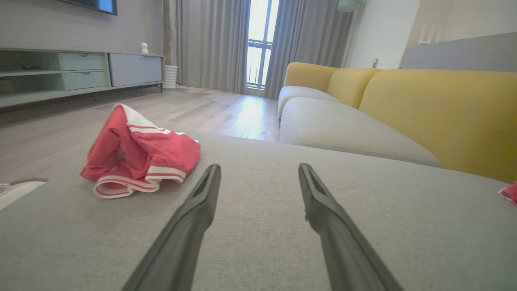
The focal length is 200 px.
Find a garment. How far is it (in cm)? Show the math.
Location: (140, 154)
Endpoints: (124, 196), (157, 126)
Span in the image = sqrt((157 - 124)^2 + (196 - 126)^2) = 77 px
True span: about 10.5 cm
Depth = focal length * true span / span in the image = 200 * 10.5 / 77 = 27.3 cm
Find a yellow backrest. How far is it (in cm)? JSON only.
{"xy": [449, 107], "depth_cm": 75.7}
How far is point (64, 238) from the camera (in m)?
0.20
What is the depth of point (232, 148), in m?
0.43
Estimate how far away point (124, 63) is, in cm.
201.8
